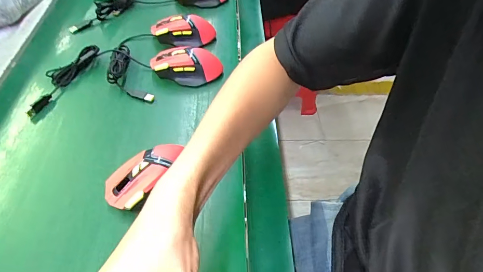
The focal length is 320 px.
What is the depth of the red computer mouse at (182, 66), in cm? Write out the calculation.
Endpoints: (149, 64), (223, 69)
True span ≈ 12.6 cm
Span in the image = √((223 − 149)² + (69 − 64)²) = 74 px
Depth = focal length × true span / span in the image = 320 × 12.6 / 74 = 54.5 cm
